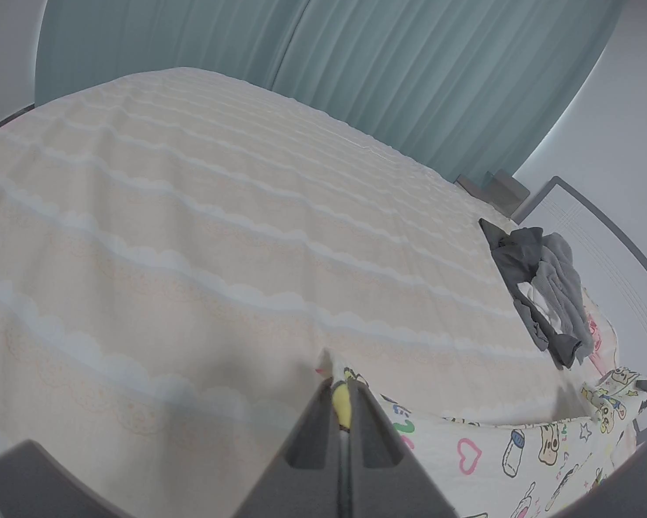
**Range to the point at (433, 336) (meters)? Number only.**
0.206

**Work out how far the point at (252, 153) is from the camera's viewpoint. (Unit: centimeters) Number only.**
31.4

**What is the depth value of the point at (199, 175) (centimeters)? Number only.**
22.8

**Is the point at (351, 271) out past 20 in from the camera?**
No.

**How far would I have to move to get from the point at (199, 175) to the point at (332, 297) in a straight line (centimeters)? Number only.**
19.5

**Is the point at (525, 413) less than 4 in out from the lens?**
No.

